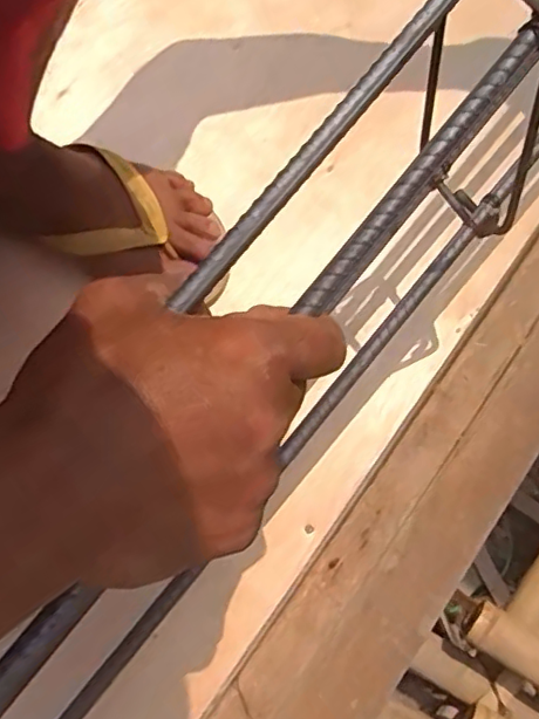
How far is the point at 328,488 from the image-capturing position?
444 millimetres

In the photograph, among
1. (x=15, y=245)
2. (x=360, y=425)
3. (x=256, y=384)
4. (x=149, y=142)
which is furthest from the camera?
(x=149, y=142)

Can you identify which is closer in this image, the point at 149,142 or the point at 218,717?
the point at 218,717

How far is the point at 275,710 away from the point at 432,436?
0.733ft

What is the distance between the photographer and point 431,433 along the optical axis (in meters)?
0.515

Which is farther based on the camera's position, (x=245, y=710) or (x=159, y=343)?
(x=245, y=710)

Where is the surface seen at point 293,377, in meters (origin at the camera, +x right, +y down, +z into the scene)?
(0.009, 0.006, 0.219)

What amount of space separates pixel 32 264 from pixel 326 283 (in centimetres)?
35.7

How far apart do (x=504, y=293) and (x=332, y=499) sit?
0.243 metres

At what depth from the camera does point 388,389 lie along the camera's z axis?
1.522 ft

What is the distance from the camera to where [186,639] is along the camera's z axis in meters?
0.442

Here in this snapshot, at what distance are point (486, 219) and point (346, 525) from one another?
9.96 inches

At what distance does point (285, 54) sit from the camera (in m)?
0.576

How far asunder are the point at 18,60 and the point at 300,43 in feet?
1.117

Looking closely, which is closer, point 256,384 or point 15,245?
point 256,384

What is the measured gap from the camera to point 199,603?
1.462 ft

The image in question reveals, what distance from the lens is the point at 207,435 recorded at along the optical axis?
205 mm

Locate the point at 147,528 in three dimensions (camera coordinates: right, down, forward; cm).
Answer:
(-3.7, 5.2, 21.2)

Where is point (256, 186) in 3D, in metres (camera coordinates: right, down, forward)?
(-0.008, -0.142, 0.549)

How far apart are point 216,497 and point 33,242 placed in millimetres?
385

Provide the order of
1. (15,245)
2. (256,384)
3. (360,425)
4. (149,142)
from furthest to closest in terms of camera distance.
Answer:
(149,142) > (15,245) > (360,425) > (256,384)

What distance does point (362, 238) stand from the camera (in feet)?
0.805

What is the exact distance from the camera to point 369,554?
48.9 cm
